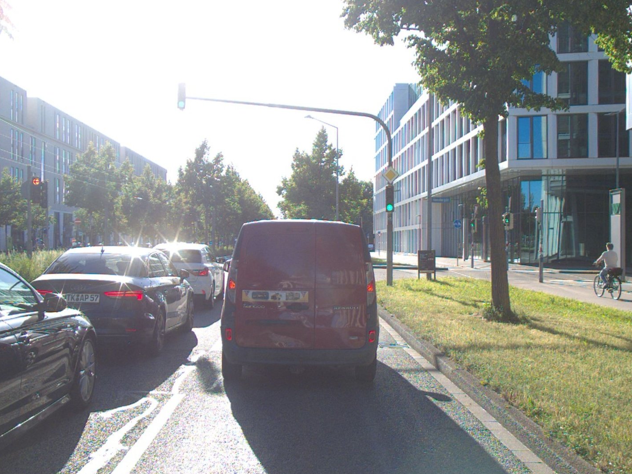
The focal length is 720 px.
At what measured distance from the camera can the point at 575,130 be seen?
48938mm

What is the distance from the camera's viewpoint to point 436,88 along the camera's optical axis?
14.2 m

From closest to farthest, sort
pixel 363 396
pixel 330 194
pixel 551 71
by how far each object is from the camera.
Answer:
pixel 363 396
pixel 551 71
pixel 330 194

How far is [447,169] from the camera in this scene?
70695 millimetres

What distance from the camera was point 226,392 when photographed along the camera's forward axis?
7.55 m

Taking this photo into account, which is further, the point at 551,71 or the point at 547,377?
the point at 551,71

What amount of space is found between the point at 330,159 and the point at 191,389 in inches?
2408

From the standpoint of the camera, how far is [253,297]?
757cm

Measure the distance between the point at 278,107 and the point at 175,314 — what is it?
13.8 m

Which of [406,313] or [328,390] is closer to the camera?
[328,390]

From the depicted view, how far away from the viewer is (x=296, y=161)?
227ft

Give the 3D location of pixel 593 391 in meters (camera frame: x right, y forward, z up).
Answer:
(2.64, 6.83, -1.40)

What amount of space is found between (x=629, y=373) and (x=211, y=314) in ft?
30.1

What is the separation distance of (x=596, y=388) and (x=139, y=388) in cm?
462

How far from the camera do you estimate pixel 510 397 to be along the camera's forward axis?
266 inches

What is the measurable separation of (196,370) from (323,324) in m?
1.92

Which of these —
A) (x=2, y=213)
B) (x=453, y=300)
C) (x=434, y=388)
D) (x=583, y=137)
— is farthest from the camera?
(x=2, y=213)

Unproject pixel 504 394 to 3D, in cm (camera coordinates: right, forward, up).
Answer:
(182, 690, -145)

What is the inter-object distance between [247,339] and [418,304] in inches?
354

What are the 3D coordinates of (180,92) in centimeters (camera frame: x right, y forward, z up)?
(-437, 2309, 444)

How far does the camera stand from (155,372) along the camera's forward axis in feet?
27.7

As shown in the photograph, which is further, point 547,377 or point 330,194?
point 330,194

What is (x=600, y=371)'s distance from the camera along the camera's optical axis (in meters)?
8.00
